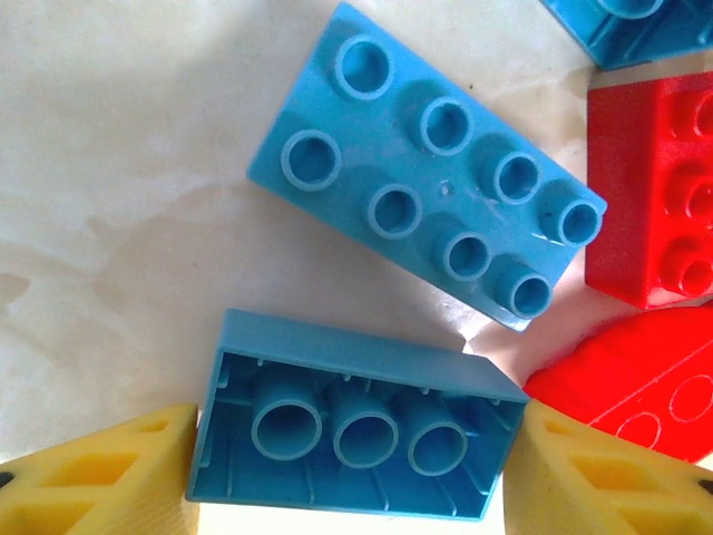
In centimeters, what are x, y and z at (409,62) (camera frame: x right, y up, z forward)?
(1.0, 3.4, 7.1)

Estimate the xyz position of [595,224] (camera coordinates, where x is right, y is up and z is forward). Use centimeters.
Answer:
(4.7, 0.9, 8.3)

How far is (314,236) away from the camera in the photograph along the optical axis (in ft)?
0.314

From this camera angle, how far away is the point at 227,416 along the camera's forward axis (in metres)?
0.085

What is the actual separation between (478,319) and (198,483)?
0.239ft

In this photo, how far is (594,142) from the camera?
3.95 inches

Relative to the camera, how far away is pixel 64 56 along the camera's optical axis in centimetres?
7.7

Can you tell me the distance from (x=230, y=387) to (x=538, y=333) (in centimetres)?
7.9

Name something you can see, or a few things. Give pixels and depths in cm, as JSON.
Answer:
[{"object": "upturned blue lego", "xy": [357, 429], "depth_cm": 8.6}]

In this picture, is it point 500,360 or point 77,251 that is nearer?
point 77,251

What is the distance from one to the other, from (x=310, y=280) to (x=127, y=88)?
5.2 centimetres

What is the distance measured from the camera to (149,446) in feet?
0.236

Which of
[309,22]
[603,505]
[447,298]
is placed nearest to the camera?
[603,505]

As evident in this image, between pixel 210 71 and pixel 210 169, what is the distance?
0.018 meters

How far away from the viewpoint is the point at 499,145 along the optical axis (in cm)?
7.8

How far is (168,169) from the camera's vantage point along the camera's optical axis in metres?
0.086

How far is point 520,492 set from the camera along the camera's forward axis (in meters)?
0.065

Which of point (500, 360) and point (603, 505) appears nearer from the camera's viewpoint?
point (603, 505)
